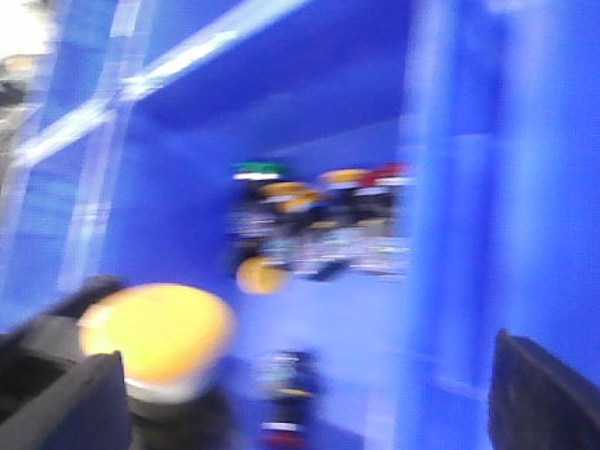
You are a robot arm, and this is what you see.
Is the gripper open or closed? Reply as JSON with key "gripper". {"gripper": "open"}
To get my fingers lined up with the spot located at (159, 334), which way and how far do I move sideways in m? Left: 0.046 metres
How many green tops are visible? There is one green top.
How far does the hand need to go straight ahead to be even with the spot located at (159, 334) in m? Approx. 0.073 metres
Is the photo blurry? Yes, it's blurry.
